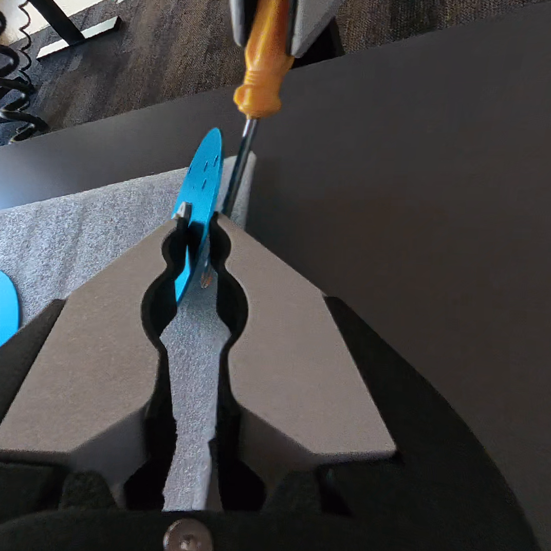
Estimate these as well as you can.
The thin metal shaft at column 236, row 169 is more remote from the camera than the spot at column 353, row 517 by 0.104 m.
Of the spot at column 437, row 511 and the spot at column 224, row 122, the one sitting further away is the spot at column 224, row 122.
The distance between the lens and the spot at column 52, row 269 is 0.224 m.
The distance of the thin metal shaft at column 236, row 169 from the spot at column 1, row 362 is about 0.116 m.
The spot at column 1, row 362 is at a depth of 0.072 m.
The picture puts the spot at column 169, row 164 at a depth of 0.224 m.
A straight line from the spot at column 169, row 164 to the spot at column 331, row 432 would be 0.190 m long.
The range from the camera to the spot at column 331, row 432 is 0.071 m.
